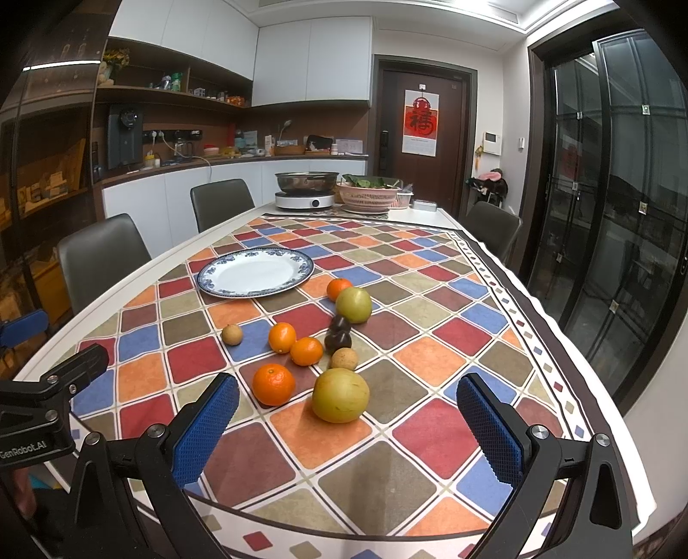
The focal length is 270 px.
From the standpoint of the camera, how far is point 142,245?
30.81 inches

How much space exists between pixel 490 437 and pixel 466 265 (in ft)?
1.83

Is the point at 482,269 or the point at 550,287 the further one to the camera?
the point at 550,287

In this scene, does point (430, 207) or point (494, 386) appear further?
point (430, 207)

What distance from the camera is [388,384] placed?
0.845ft

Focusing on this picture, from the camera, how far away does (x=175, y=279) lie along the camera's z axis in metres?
0.44

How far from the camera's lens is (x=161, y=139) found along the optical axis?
118.8 centimetres

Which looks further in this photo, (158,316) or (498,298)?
(498,298)

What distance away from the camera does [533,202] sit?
1.53m

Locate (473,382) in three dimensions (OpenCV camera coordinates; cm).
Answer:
(5.0, 3.4, 9.4)

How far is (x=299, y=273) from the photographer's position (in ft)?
1.50

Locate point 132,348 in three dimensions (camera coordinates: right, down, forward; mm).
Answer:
(-288, 70, 262)

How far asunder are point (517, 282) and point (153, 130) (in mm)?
1995

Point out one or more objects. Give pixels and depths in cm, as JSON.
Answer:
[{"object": "big yellow-green pear", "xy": [340, 395], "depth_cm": 19.6}]

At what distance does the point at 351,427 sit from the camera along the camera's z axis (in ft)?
0.69

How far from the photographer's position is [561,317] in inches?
48.35

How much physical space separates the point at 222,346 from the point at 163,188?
117.6 cm

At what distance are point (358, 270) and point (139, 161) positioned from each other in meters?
1.55
